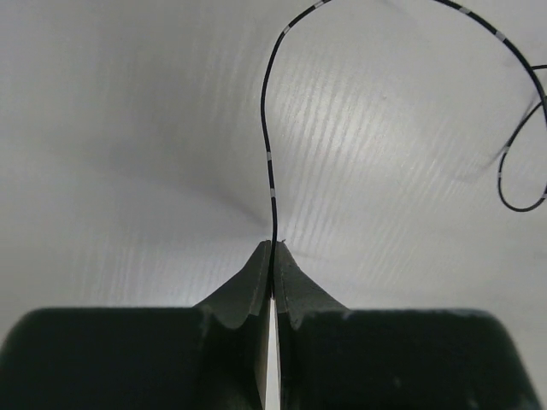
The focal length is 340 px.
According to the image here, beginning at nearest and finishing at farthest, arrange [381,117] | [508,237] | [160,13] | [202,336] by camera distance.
[202,336] → [160,13] → [381,117] → [508,237]

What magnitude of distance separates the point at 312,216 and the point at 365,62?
7.1 cm

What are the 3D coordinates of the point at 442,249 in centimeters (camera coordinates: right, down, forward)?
(9.6, 1.9, 17.7)

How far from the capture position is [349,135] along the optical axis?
0.146 m

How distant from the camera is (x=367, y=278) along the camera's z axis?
180 mm

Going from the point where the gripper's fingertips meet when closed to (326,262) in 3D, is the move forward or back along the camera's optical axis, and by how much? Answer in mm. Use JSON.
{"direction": "forward", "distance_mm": 23}

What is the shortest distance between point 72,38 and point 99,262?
9.5cm

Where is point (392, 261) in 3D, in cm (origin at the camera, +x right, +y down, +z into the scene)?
(6.9, 2.6, 17.7)

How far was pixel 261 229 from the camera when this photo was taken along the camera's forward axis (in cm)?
16.1

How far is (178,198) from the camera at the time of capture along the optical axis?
0.151 meters

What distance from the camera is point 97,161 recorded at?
141 mm

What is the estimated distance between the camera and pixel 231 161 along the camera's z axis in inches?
5.75

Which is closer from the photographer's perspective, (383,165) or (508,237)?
(383,165)

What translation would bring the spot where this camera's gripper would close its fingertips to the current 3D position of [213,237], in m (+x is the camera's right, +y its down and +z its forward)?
(-0.022, -0.006, 0.011)

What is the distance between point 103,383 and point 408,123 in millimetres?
151

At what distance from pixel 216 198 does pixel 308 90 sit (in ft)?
0.200

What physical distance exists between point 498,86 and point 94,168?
0.179 meters

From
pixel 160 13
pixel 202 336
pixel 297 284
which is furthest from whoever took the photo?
pixel 160 13

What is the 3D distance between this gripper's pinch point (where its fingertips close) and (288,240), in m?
0.021

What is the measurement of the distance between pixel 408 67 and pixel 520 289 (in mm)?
153

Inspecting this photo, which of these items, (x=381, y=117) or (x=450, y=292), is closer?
(x=381, y=117)

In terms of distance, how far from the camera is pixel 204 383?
33 millimetres

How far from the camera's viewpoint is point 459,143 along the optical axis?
0.153 m

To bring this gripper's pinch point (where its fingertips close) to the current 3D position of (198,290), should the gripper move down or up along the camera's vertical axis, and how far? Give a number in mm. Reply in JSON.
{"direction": "down", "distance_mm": 22}

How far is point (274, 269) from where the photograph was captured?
0.108 meters

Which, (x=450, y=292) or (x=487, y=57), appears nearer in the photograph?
(x=487, y=57)

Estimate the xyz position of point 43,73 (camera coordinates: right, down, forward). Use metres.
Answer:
(-0.082, -0.052, 0.126)
